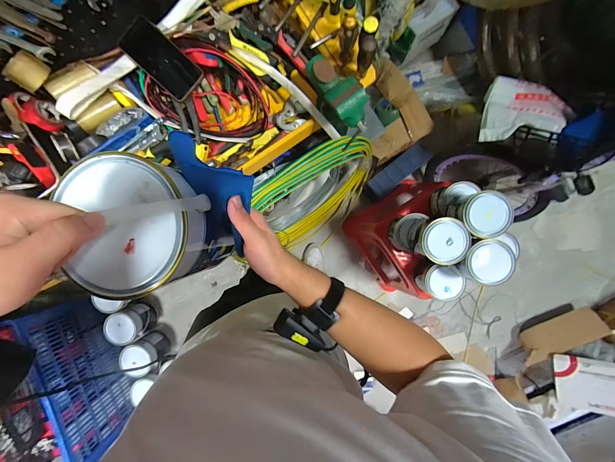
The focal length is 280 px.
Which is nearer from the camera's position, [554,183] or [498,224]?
[498,224]

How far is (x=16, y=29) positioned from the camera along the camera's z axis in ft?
1.346

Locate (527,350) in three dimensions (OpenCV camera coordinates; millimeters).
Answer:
(901, 490, 1130)

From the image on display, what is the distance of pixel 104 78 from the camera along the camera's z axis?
506 millimetres

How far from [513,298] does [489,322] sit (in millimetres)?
147

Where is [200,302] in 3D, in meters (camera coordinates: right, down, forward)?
(-0.532, 0.354, 1.366)

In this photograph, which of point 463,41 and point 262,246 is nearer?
point 262,246

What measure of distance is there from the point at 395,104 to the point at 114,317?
1449 mm

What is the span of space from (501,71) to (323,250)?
907mm

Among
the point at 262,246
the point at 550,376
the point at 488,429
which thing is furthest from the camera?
the point at 550,376

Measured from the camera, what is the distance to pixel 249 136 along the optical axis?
0.602 meters

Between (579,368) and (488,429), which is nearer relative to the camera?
(488,429)

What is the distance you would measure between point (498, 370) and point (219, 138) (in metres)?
1.415

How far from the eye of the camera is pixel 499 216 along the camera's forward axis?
60.1 cm

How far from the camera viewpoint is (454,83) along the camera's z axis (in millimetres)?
1077

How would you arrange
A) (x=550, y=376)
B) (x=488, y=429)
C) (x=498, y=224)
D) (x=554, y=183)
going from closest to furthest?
(x=488, y=429) < (x=498, y=224) < (x=554, y=183) < (x=550, y=376)

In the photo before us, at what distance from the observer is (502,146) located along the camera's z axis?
2.661ft

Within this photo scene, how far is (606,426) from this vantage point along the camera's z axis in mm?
927

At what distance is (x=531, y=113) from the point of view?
27.12 inches

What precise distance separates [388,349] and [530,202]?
92.6 cm

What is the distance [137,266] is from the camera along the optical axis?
0.285 metres

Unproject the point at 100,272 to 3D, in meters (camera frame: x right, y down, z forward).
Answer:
(-0.214, 0.042, 0.286)

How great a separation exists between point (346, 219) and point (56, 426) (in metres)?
1.357
